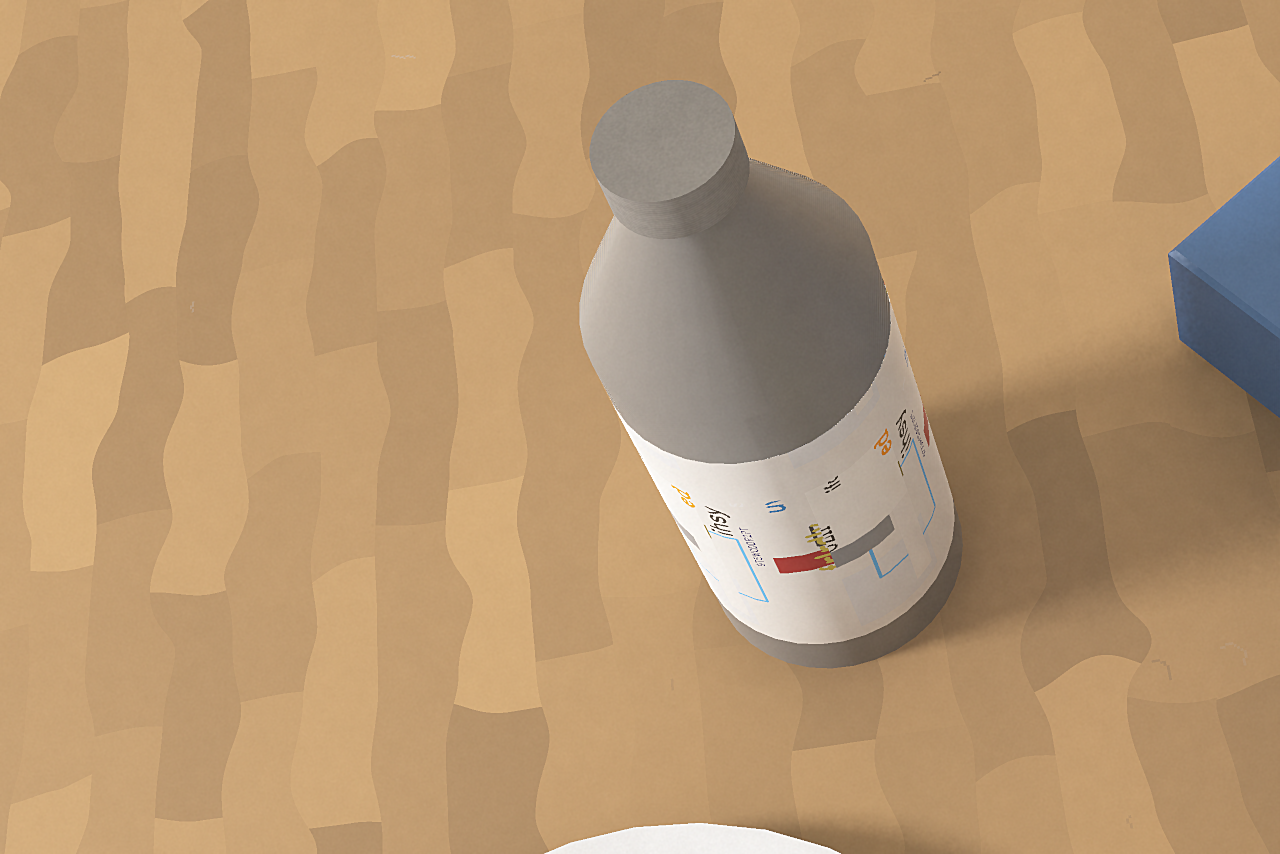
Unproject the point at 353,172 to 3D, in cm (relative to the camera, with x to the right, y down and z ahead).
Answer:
(-8.8, -7.9, 73.5)

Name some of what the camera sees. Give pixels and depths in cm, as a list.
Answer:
- bottle [765,384]: 49.8 cm

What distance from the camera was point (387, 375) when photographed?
692 millimetres

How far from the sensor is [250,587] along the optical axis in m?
0.667

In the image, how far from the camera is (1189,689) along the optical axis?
0.580 metres

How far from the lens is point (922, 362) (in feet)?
2.121

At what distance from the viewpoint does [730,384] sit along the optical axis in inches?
19.60

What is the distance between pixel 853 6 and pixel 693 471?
239mm

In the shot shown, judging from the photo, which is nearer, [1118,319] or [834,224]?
[834,224]

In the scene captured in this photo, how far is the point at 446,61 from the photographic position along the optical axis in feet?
2.453

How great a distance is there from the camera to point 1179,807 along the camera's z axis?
0.566m

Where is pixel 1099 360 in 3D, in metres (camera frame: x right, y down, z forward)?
(0.122, -0.018, 0.632)

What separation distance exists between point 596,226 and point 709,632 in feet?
0.459

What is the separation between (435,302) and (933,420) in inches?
6.17

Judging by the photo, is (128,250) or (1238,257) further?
(128,250)

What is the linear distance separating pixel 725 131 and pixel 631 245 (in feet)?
0.113

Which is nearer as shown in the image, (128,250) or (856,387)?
(856,387)

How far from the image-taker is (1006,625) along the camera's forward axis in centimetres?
60.1
